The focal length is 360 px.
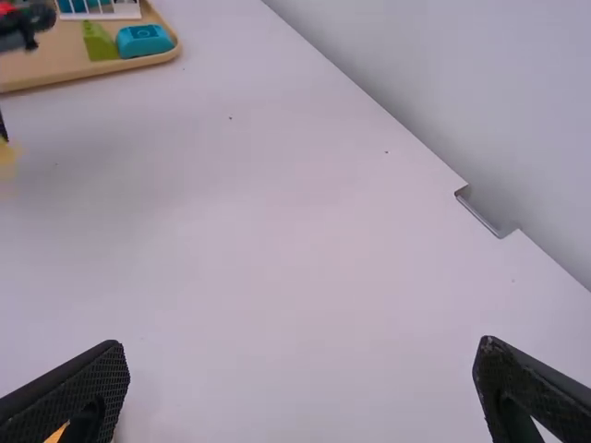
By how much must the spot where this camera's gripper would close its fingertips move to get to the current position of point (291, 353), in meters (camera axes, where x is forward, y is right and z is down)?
(0.161, -0.004, 0.055)

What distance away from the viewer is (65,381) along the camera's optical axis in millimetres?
71

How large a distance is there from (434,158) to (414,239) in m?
0.126

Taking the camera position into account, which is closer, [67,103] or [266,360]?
[266,360]

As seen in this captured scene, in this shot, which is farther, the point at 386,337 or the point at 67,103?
the point at 67,103

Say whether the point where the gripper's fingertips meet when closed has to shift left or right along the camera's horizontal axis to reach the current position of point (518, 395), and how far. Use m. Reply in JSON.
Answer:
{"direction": "right", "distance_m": 0.046}

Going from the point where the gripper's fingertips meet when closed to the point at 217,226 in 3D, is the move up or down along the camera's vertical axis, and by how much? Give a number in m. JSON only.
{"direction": "up", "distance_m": 0.034}

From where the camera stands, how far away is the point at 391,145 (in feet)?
1.345

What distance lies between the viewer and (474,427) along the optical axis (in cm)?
24.4

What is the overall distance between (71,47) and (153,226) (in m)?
0.287

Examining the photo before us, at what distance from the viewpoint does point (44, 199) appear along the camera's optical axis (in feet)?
0.986

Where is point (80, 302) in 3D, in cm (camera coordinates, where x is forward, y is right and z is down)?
(25.5, -15.3, 5.4)

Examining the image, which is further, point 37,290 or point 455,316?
point 455,316

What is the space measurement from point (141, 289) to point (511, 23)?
0.390 meters

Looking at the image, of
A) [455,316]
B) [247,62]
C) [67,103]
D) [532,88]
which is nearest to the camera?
[455,316]

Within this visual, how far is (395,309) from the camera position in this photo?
11.35 inches

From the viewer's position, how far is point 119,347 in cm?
9.4

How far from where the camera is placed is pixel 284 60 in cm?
48.1

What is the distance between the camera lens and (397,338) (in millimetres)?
274

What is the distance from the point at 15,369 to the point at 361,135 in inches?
14.46

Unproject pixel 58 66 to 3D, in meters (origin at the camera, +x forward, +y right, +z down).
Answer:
(0.401, -0.266, -0.178)

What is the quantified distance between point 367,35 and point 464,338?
0.379 metres

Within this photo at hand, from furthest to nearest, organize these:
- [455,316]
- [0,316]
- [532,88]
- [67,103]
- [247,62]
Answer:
[247,62]
[67,103]
[532,88]
[455,316]
[0,316]

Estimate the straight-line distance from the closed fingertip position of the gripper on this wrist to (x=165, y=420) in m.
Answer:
0.172

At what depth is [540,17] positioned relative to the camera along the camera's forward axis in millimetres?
305

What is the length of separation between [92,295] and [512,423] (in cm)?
26.5

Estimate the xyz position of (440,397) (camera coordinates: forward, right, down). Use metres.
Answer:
(0.253, 0.101, 0.121)
